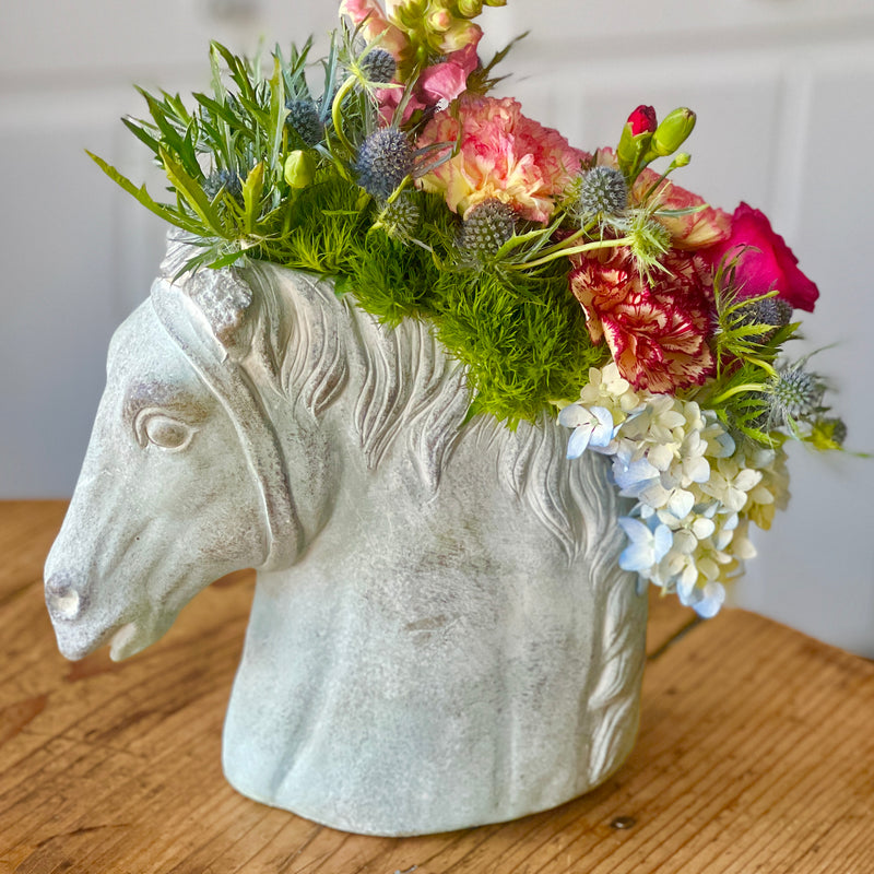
1. Do you know how wide the pink carnation at 499,158 is?
1: 4.4 centimeters 2: 2.9 centimeters 3: 6.6 centimeters 4: 10.0 centimeters
3: 6.6 centimeters
2. What is the longest dimension of the cement horse sculpture at 355,558?
1: 29.4 centimeters 2: 18.7 centimeters
1: 29.4 centimeters
